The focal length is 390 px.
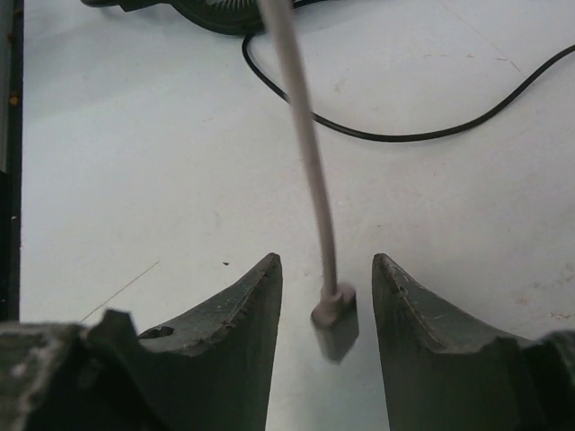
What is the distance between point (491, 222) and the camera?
0.18 meters

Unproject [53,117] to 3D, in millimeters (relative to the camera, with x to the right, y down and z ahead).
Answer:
(-158, -67, 278)

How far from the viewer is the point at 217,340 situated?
0.07m

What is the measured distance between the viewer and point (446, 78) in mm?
231

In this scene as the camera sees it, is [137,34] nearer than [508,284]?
No

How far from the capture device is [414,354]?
76 millimetres

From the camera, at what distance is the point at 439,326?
76 mm

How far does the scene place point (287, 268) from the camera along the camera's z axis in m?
0.19

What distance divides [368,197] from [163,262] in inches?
4.39

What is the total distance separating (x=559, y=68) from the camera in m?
0.22

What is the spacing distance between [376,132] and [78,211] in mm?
178

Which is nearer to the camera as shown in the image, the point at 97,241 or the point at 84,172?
the point at 97,241

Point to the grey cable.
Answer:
(303, 136)

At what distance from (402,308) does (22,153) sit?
10.71 inches

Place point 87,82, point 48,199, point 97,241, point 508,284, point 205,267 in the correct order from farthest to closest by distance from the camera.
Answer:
1. point 87,82
2. point 48,199
3. point 97,241
4. point 205,267
5. point 508,284

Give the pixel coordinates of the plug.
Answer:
(335, 319)

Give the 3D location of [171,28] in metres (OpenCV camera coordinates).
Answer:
(-0.088, -0.143, 0.305)

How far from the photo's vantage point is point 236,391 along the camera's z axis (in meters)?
0.08
